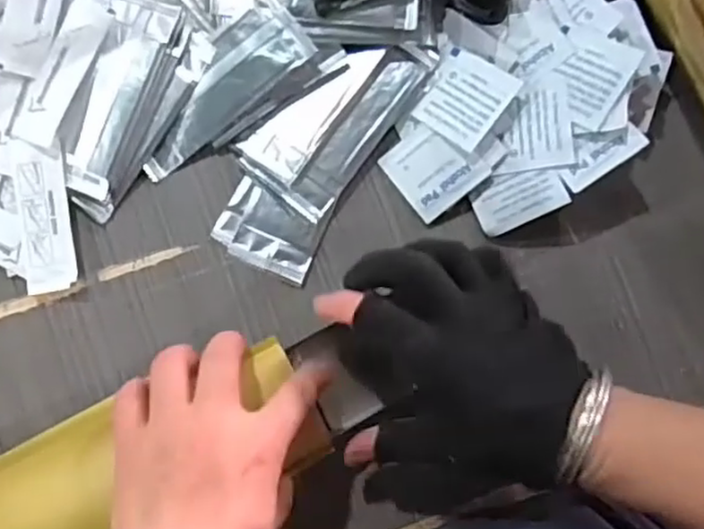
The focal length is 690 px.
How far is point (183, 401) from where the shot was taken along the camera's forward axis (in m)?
0.319

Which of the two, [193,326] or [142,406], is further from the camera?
[193,326]

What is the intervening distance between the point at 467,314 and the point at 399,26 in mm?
180

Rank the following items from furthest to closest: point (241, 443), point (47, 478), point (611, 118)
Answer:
1. point (611, 118)
2. point (47, 478)
3. point (241, 443)

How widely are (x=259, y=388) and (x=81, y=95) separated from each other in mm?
204

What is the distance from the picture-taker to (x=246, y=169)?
414 mm

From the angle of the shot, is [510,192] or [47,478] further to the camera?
[510,192]

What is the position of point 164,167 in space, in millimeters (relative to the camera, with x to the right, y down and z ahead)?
(-114, -59, 411)

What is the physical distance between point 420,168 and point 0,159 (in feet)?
0.824

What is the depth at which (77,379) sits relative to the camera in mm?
396

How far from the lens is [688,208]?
1.414ft

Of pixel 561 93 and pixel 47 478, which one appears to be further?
pixel 561 93

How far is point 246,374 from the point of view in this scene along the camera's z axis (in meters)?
0.365

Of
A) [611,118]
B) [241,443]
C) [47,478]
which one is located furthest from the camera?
[611,118]

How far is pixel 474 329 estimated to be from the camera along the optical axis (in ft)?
1.095

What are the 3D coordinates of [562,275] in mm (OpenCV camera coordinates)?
(127, 7, 426)

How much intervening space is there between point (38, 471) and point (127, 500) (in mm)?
82

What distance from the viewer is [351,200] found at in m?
0.420

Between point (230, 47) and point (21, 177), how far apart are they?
5.74 inches

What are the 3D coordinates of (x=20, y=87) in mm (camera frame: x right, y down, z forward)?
(-201, -107, 407)

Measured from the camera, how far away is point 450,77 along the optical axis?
16.40 inches

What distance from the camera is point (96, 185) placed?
0.400 m

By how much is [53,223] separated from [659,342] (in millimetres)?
366
